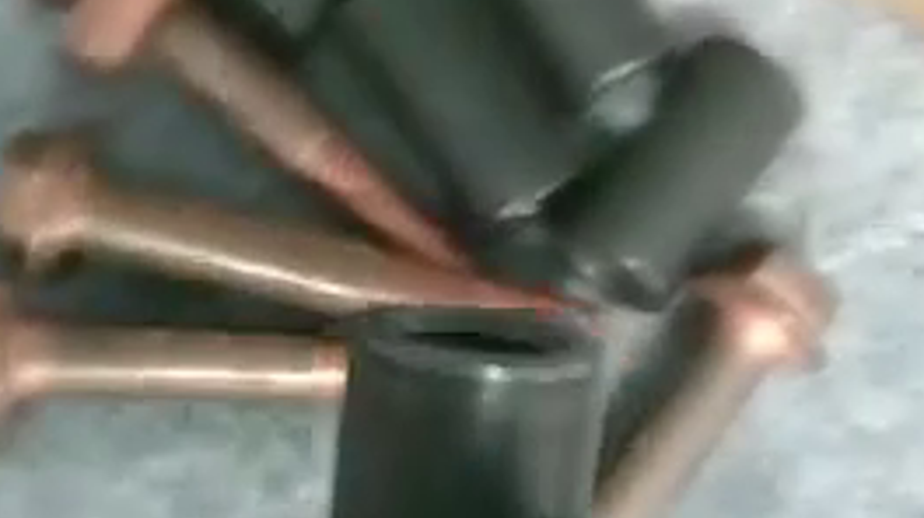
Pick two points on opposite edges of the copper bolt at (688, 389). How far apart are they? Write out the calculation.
True size ≈ 3.4 cm
Edge pixels: (614, 462), (809, 271)
Size in the image = √((809 − 614)² + (462 − 271)²) = 273 px
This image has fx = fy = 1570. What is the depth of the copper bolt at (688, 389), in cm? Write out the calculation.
Depth = focal length × true size ÷ size in the image = 1570 × 3.4 ÷ 273 = 19.6 cm
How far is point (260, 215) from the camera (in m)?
0.201
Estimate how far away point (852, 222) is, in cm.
21.5
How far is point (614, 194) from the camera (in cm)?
19.5
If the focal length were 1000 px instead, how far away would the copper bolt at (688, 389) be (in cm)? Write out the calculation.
Depth = focal length × true size ÷ size in the image = 1000 × 3.4 ÷ 273 = 12.5 cm
